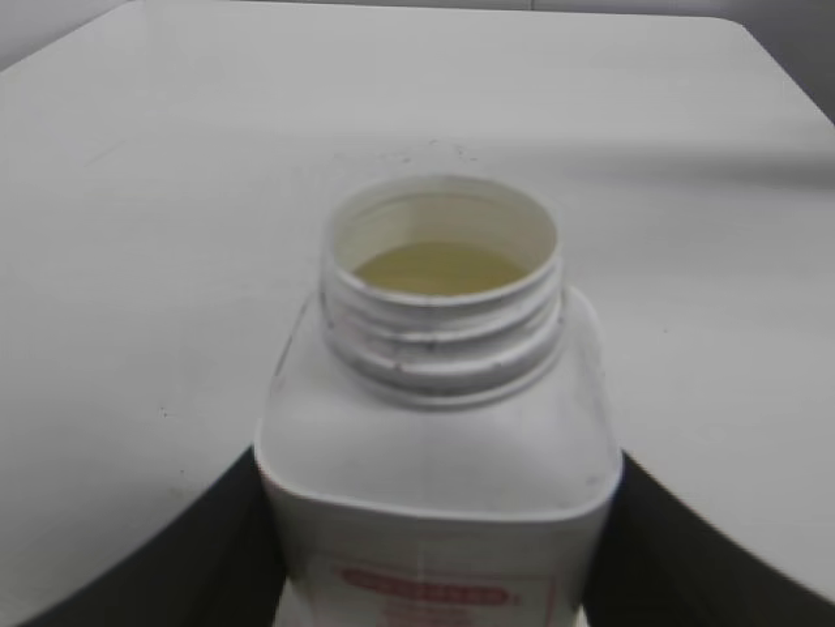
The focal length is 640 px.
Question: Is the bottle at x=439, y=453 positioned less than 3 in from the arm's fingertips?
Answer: Yes.

